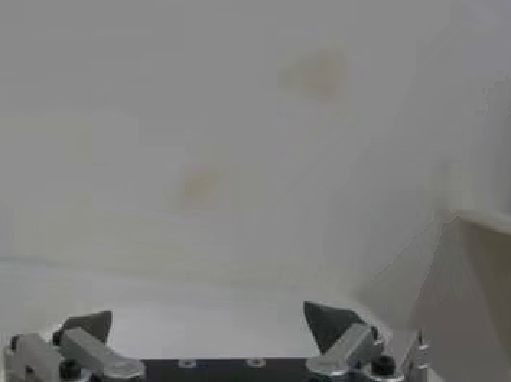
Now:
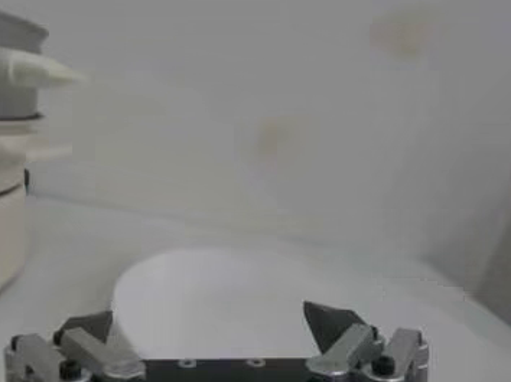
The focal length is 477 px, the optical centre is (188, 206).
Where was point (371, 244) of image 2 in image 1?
[303, 284]
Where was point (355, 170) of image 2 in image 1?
[282, 213]
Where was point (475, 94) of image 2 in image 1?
[390, 134]
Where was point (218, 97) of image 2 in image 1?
[143, 147]
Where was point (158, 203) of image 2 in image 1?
[88, 255]
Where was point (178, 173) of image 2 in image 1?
[107, 224]
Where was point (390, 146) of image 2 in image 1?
[314, 187]
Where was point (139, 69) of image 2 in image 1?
[62, 123]
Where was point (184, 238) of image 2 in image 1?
[110, 292]
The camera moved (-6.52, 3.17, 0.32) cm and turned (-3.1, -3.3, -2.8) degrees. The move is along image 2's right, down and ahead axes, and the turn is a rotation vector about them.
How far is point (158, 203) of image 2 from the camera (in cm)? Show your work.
Match in image 1: (88, 255)
Lens distortion: small
Without the rotation = (88, 255) rotated by (3.1, 3.3, 2.8) degrees = (115, 224)
Parallax in x = 115 - 158 = -43 px
Pixels from centre = 115 - 188 = -73 px
Depth = (focal length * move right - pixels from centre * move ahead) / parallax = (477 * (-6.52) - (-73) * 0.32) / (-43) = (-3110.04 - (-23.36)) / (-43) = -3086.68 / (-43) = 71.8 cm
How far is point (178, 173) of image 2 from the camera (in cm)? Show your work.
Match in image 1: (107, 224)
Lens distortion: small
Without the rotation = (107, 224) rotated by (3.1, 3.3, 2.8) degrees = (135, 195)
Parallax in x = 135 - 178 = -43 px
Pixels from centre = 135 - 188 = -53 px
Depth = (focal length * move right - pixels from centre * move ahead) / parallax = (477 * (-6.52) - (-53) * 0.32) / (-43) = (-3110.04 - (-16.96)) / (-43) = -3093.08 / (-43) = 71.9 cm
